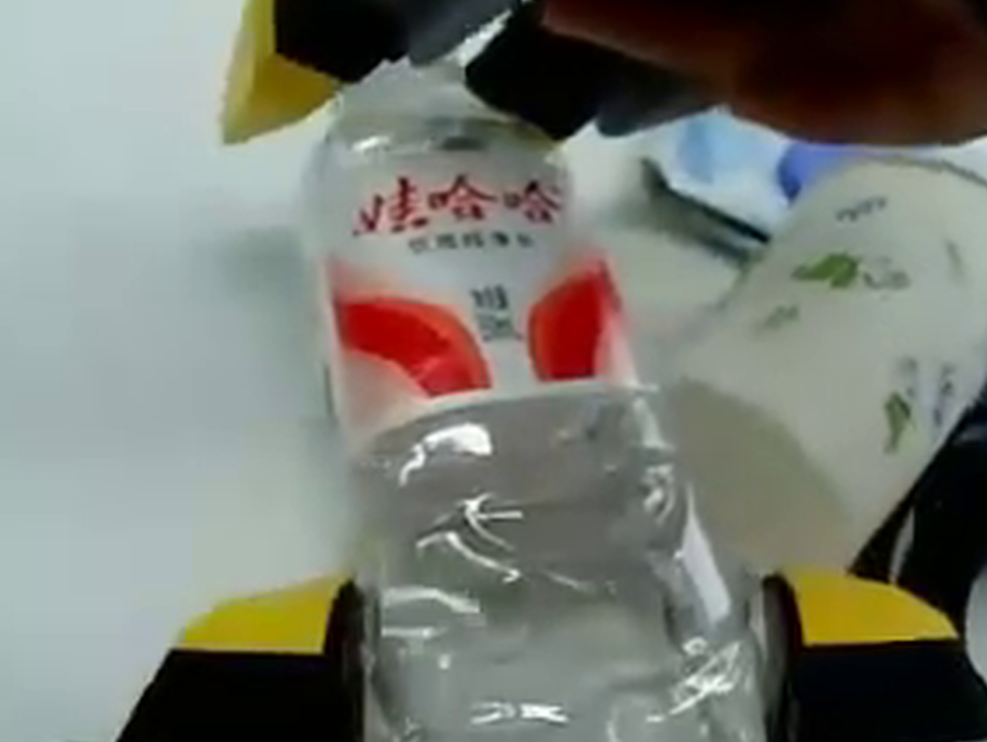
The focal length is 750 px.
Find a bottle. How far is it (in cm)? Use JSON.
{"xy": [561, 666], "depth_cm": 9.3}
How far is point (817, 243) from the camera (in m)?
0.142
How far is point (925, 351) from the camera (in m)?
0.123
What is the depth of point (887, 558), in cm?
14.9
